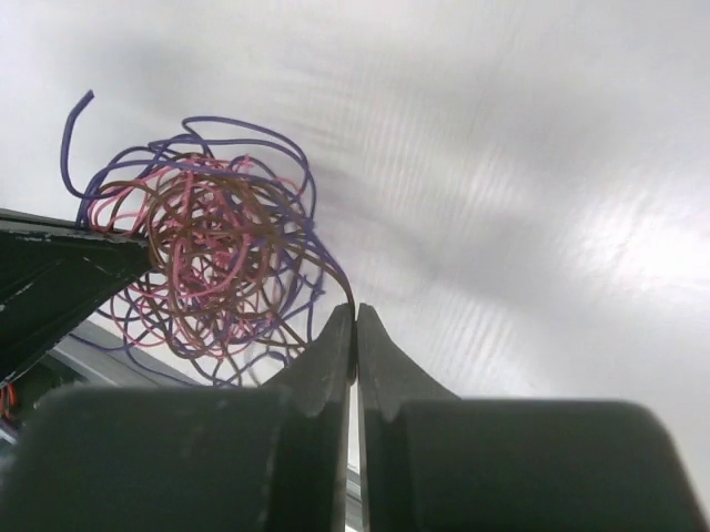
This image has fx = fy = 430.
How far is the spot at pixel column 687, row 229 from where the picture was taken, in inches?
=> 7.0 inches.
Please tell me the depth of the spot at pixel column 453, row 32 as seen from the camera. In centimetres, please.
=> 20.2 centimetres.
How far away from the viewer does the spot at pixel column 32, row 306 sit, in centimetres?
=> 15.7 centimetres.
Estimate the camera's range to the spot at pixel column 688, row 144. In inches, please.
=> 6.9 inches.
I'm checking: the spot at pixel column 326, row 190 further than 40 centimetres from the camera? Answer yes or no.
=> No.
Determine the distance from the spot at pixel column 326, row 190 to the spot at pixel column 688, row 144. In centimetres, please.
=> 16.4 centimetres.
